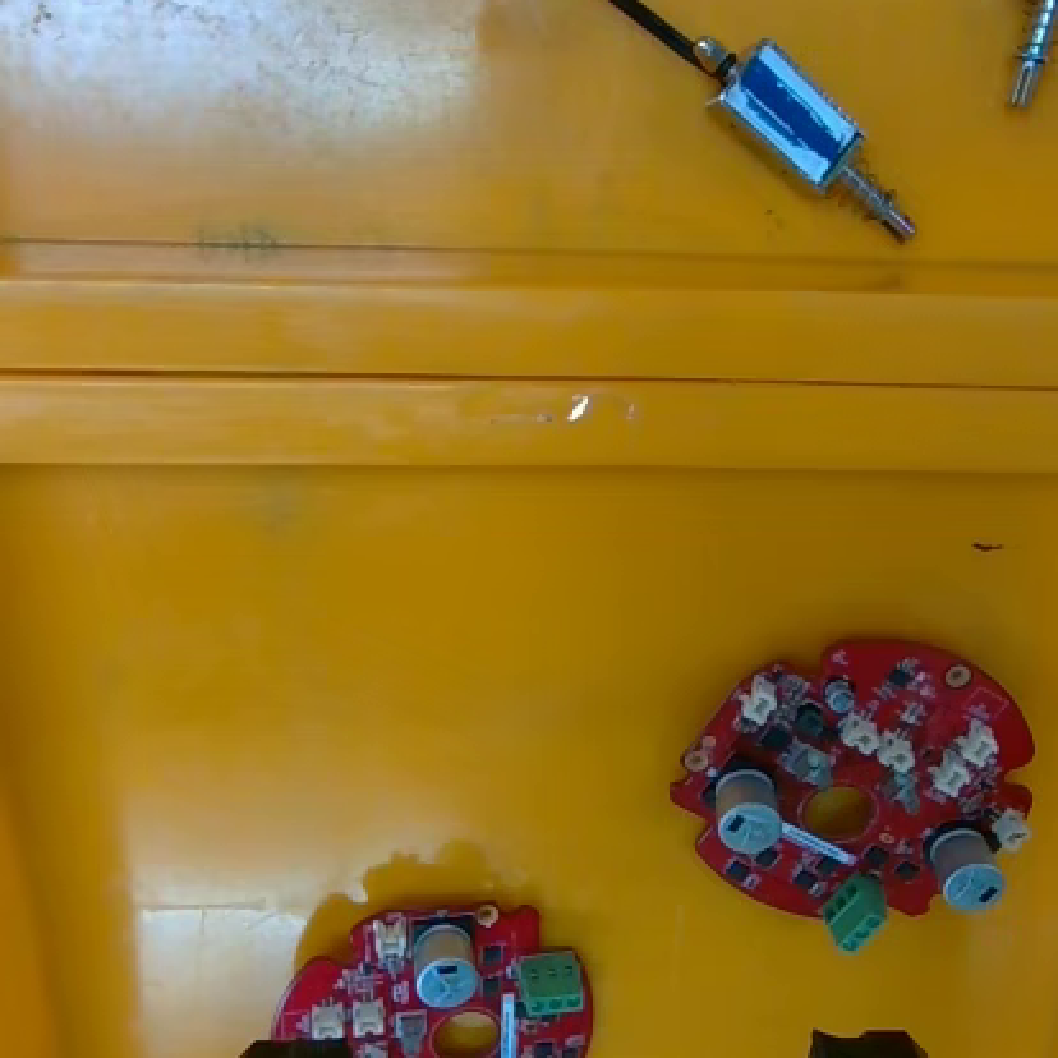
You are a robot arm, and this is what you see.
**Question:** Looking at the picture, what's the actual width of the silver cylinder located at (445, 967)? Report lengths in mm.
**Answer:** 16 mm

